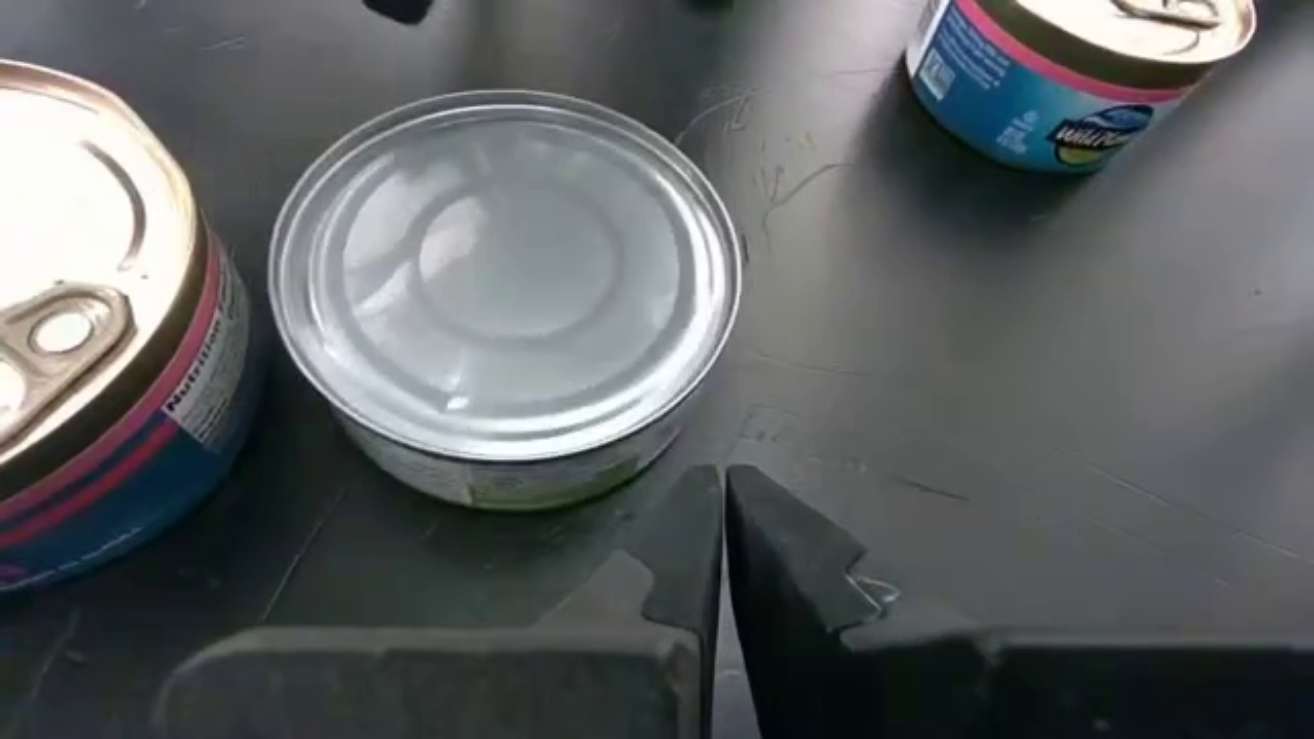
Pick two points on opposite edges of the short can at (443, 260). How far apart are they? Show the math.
True size: about 7.7 cm
Edges: (298, 182), (690, 393)
Size in the image = sqrt((690 - 298)^2 + (393 - 182)^2) = 445 px
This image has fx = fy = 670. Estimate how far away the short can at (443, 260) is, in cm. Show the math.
Distance = focal length * true size / size in the image = 670 * 7.7 / 445 = 11.6 cm
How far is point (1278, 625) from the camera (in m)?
0.142
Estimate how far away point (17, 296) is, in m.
0.092
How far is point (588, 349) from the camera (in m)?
0.113
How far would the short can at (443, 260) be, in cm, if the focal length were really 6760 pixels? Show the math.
Distance = focal length * true size / size in the image = 6760 * 7.7 / 445 = 117.0 cm
